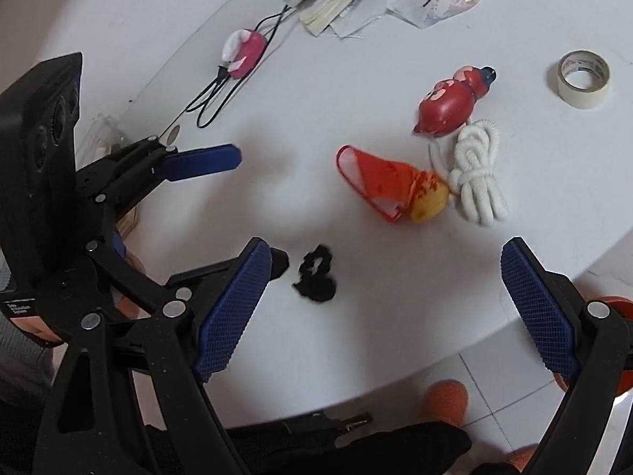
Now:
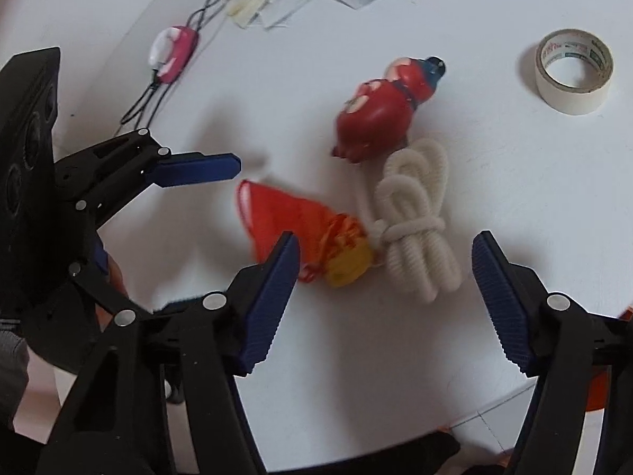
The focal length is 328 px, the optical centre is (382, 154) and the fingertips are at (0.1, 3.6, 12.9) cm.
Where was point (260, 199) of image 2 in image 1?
[364, 157]
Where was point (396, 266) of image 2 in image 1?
[468, 199]
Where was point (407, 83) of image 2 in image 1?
[471, 83]
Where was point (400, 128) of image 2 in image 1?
[465, 114]
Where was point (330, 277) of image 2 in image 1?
[414, 216]
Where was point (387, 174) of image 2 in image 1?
[460, 140]
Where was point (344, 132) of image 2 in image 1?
[426, 114]
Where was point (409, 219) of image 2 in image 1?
[476, 169]
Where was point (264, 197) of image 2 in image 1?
[364, 159]
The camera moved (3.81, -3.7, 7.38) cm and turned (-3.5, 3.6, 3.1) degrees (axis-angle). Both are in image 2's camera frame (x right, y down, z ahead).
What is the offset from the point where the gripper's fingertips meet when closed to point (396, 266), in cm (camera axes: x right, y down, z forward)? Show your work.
Same point in image 1: (468, 199)
Lens distortion: small
Without the rotation = (468, 199) rotated by (3.5, -3.6, -3.1) degrees = (448, 174)
Disparity in y = 174 - 266 = -92 px
Pixels from centre = 174 - 154 = 20 px
Depth = (focal length * move down - pixels from centre * move ahead) / disparity = (328 * (-3.7) - 20 * 7.38) / (-92) = (-1213.6 - 147.6) / (-92) = -1361.2 / (-92) = 14.8 cm
Right of the camera: about 0.7 cm
Down from the camera: about 5.2 cm
From the fingertips = (right, down, depth) - fingertips = (0.7, 5.2, 14.8) - (0.1, 3.6, 12.9) = (0.6, 1.6, 1.9) cm
Between the fingers? no
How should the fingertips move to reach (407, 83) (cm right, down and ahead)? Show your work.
Same point in image 1: (471, 83)
Lens distortion: too large to triangulate
Depth: about 17.8 cm
Right of the camera = (x - centre x) * depth / focal length = (407 - 382) * 17.8 / 328 = 1.4 cm
Down from the camera = (y - centre y) * depth / focal length = (83 - 154) * 17.8 / 328 = -3.9 cm
From the fingertips = (right, down, depth) - fingertips = (1.4, -3.9, 17.8) - (0.1, 3.6, 12.9) = (1.3, -7.5, 4.9) cm
Between the fingers? no
